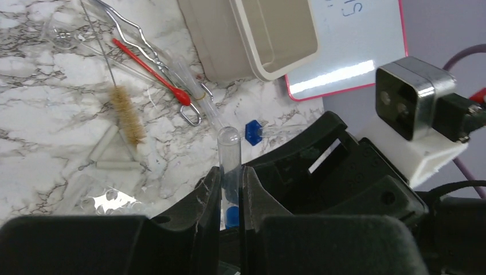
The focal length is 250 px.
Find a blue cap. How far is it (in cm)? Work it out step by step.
Location: (254, 126)
Endpoints: (253, 120), (253, 145)
Span in pixels = 145 − 120 = 25 px
Real span ≈ 5.5 cm
Distance from the camera = focal length × real span / span in pixels = 250 × 5.5 / 25 = 55.0 cm
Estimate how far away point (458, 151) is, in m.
0.152
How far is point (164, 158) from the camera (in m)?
0.401
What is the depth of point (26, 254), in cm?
3.1
